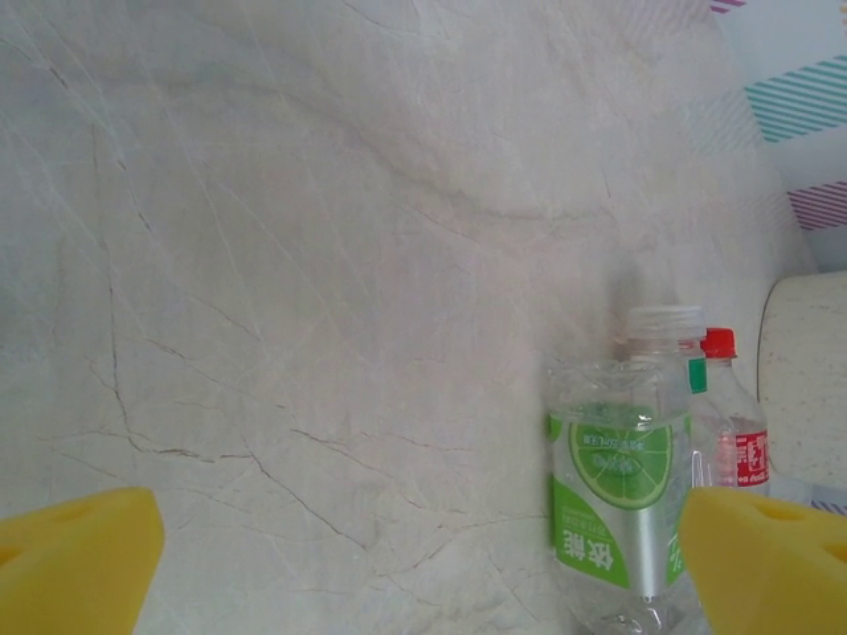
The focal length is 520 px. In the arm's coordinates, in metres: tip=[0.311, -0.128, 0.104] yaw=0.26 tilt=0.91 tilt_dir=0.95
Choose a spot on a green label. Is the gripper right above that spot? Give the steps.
Green label: pixel (621, 502)
Spot straight below the gripper: (217, 454)
Offset right in the image: about 0.160 m
Offset up in the image: about -0.036 m
Image right, in the arm's axes = (cos(yaw), sin(yaw)) = (cos(0.26), sin(0.26)) = (0.966, 0.257)
Image up, in the arm's axes = (-sin(yaw), cos(yaw)) = (-0.257, 0.966)
Move = offset right * image right + offset up * image up = 0.160 * (0.966, 0.257) + (-0.036) * (-0.257, 0.966) = (0.164, 0.006) m
New position = tip + move = (0.311, -0.128) + (0.164, 0.006) = (0.475, -0.122) m
Length of the move = sqrt(0.164^2 + 0.006^2) = 0.164 m
Lined up (within 0.02 m)? 0.164 >= 0.02, so no
